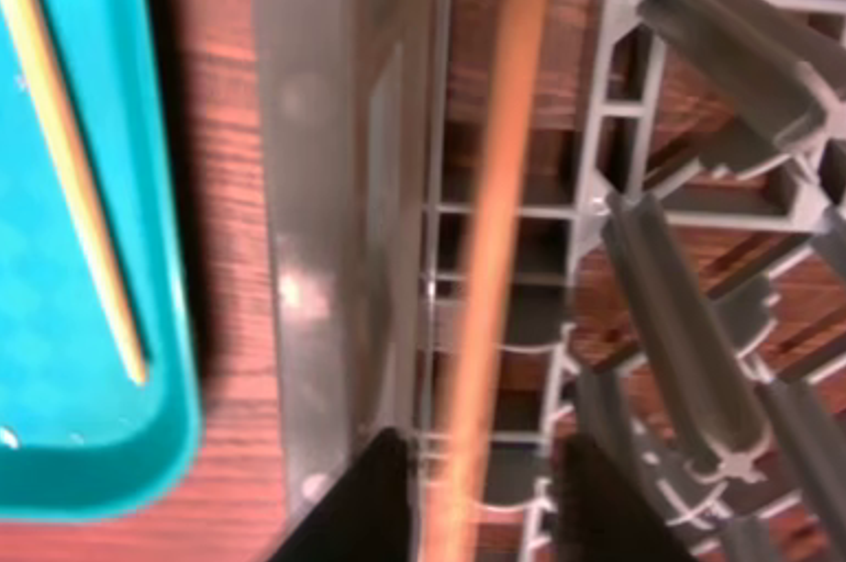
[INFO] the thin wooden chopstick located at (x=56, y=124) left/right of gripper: Left
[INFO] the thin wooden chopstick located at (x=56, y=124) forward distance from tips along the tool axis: 3 inches
